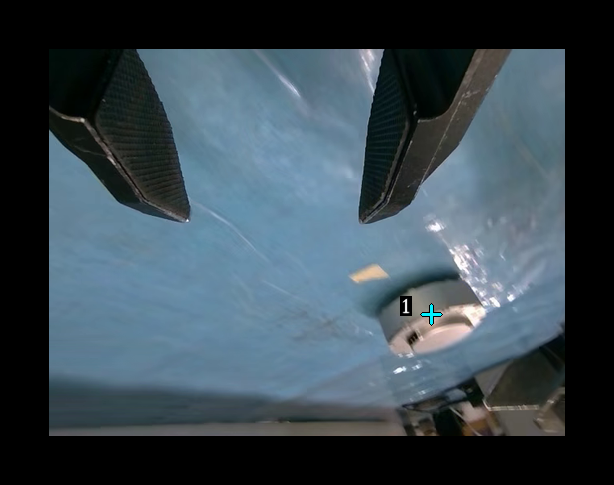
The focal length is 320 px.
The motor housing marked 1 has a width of 9.5 cm.
